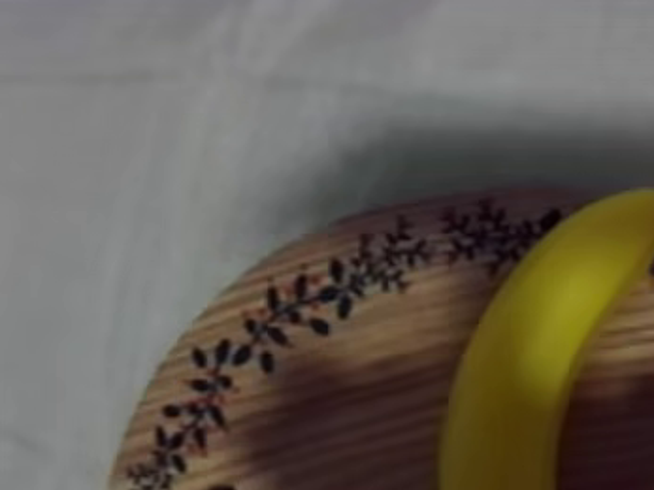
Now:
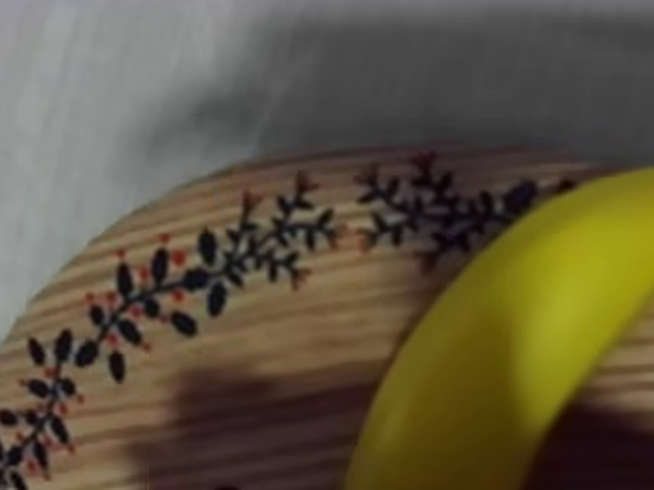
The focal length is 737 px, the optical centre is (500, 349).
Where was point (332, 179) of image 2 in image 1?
[423, 219]
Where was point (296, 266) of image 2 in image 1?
[402, 279]
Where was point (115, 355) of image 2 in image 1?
[266, 354]
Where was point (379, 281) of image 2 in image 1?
[460, 285]
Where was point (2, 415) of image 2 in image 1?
[167, 409]
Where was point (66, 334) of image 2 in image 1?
[225, 342]
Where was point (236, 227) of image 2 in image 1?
[357, 255]
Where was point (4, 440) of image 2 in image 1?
[168, 429]
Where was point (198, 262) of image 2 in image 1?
[330, 282]
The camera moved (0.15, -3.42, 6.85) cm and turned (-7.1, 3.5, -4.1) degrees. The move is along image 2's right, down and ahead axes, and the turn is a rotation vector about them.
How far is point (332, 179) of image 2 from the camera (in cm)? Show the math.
Same point in image 1: (423, 219)
Lens distortion: too large to triangulate
Estimated depth ≈ 14.6 cm
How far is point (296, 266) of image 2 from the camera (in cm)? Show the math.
Same point in image 1: (402, 279)
Lens distortion: small
With the camera's turn undone = (402, 279) rotated by (7.1, -3.5, 4.1) degrees = (362, 175)
Parallax in y = 175 - 266 = -91 px
Pixels from centre = 175 - 349 = -174 px
Depth = (focal length · move down - pixels from centre · move ahead) / parallax = (737 · (-3.42) - (-174) · 6.85) / (-91) = (-2520.54 - (-1191.9)) / (-91) = -1328.64 / (-91) = 14.6 cm
